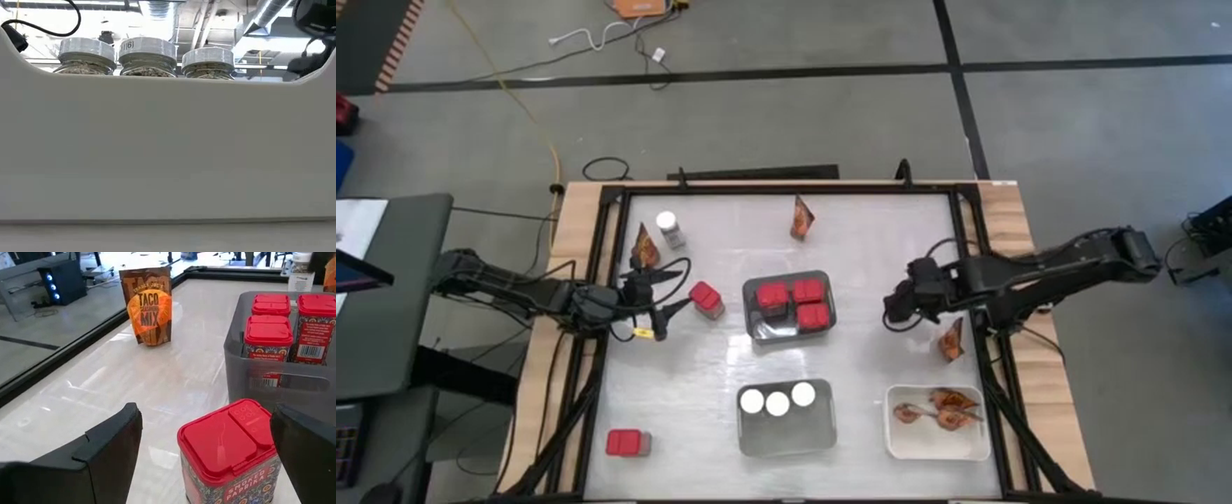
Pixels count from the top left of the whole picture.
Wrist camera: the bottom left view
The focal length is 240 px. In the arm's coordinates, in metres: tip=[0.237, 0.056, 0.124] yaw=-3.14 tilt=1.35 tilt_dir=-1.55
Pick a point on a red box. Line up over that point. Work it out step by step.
Red box: at (231, 449)
Going straight down, the gripper lands at: (207, 465)
Gap right in the image ≈ 0.014 m
Gap up in the image ≈ 0.009 m
Image right, in the arm's axes = (cos(yaw), sin(yaw)) = (cos(-3.14), sin(-3.14)) = (-1.000, -0.002)
Image up, in the arm's axes = (-sin(yaw), cos(yaw)) = (0.002, -1.000)
Move = gap right × image right + gap up × image up = 0.014 × (-1.000, -0.002) + 0.009 × (0.002, -1.000) = (-0.014, -0.009) m
Goal = tip + move = (0.237, 0.056) + (-0.014, -0.009) = (0.223, 0.047) m
Length of the move = √((-0.014)² + (-0.009)²) = 0.017 m
Already lined up (within 0.02 m)? 0.017 < 0.02, so yes
